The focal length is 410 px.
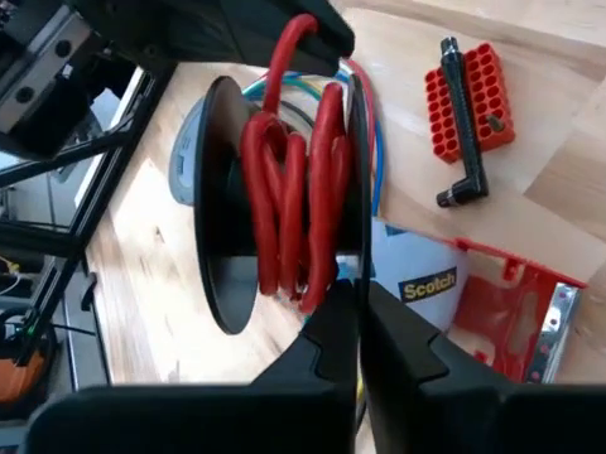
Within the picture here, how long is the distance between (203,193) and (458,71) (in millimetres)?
206

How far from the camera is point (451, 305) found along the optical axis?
0.19 meters

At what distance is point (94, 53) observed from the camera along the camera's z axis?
0.15 metres

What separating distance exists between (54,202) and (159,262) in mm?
3489

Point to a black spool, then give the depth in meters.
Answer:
[221, 216], 0.109 meters

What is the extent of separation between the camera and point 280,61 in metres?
0.12

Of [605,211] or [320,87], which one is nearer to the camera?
[605,211]

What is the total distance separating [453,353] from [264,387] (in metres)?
0.04

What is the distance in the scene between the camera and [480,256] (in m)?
0.22

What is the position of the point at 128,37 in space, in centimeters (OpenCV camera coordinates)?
(-5.9, -6.4, 13.9)

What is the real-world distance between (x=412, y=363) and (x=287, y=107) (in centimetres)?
36.6

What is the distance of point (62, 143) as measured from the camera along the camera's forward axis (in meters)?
0.17

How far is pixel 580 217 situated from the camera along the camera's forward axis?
0.20 m

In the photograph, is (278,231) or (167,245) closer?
(278,231)

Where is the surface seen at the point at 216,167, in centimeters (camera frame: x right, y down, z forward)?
(-2.3, -1.6, 10.8)

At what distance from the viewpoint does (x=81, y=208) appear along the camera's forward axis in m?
0.73

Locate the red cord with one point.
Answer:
[291,189]

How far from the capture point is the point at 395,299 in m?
0.09

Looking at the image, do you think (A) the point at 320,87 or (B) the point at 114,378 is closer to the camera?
(A) the point at 320,87
